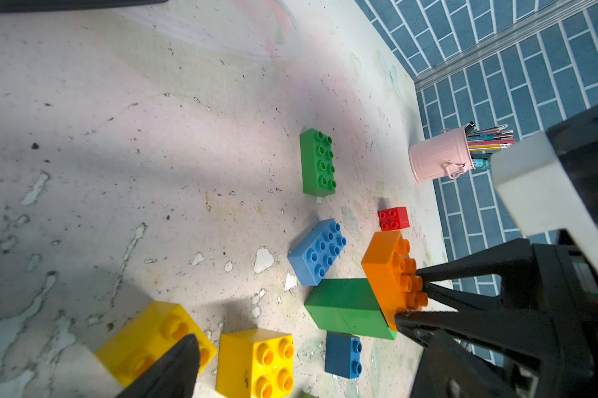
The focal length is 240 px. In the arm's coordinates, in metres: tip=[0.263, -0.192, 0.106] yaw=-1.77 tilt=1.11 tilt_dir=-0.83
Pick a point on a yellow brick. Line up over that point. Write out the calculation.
Yellow brick: at (257, 352)
Where the gripper would land: (201, 319)
Gap right in the picture ≈ 0.017 m
Gap up in the picture ≈ -0.016 m
Picture right, in the arm's axes = (cos(yaw), sin(yaw)) = (cos(-1.77), sin(-1.77)) = (-0.198, -0.980)
Picture up, in the arm's axes = (-sin(yaw), cos(yaw)) = (0.980, -0.198)
Move = gap right × picture right + gap up × picture up = 0.017 × (-0.198, -0.980) + (-0.016) × (0.980, -0.198) = (-0.019, -0.013) m
New position = tip + move = (0.263, -0.192) + (-0.019, -0.013) = (0.244, -0.205) m
Distance to move = √((-0.019)² + (-0.013)²) = 0.023 m
Lined up before moving (within 0.02 m)? 0.023 ≥ 0.02, so no
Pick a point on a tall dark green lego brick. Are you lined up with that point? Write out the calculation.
Tall dark green lego brick: at (316, 143)
Where the gripper would land: (201, 319)
Gap right in the picture ≈ 0.088 m
Gap up in the picture ≈ 0.154 m
Picture right, in the arm's axes = (cos(yaw), sin(yaw)) = (cos(-1.77), sin(-1.77)) = (-0.198, -0.980)
Picture up, in the arm's axes = (-sin(yaw), cos(yaw)) = (0.980, -0.198)
Move = gap right × picture right + gap up × picture up = 0.088 × (-0.198, -0.980) + 0.154 × (0.980, -0.198) = (0.133, -0.117) m
New position = tip + move = (0.263, -0.192) + (0.133, -0.117) = (0.396, -0.309) m
Distance to move = √(0.133² + (-0.117)²) = 0.177 m
Lined up (within 0.02 m)? 0.177 ≥ 0.02, so no
